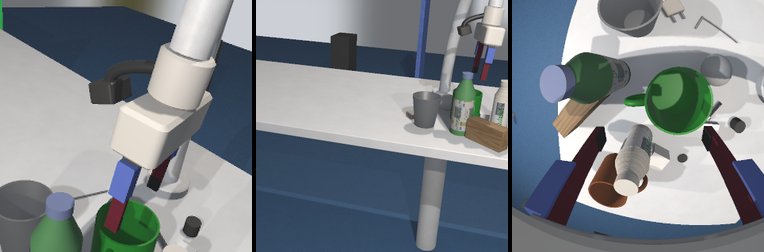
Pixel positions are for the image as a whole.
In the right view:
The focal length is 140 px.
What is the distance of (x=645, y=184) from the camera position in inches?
10.35

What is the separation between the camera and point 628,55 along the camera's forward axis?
24.1 centimetres

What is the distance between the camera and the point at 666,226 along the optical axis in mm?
1537

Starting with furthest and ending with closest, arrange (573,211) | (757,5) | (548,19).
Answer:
1. (573,211)
2. (548,19)
3. (757,5)

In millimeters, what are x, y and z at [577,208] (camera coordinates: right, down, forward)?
(-850, 1132, 1642)

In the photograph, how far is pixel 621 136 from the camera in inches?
11.99

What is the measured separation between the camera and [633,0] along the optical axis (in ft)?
0.559

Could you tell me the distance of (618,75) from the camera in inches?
6.99

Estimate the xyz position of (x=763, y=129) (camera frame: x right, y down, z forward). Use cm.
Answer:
(29.9, 1.2, 24.9)

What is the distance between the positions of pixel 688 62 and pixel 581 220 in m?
2.402

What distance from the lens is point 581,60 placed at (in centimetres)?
11.9

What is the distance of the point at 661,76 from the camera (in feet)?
0.800

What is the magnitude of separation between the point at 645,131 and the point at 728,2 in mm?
316

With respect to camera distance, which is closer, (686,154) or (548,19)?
(686,154)

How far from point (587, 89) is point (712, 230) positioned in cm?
244.1

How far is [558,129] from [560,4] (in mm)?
1237

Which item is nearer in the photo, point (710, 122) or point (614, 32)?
point (614, 32)
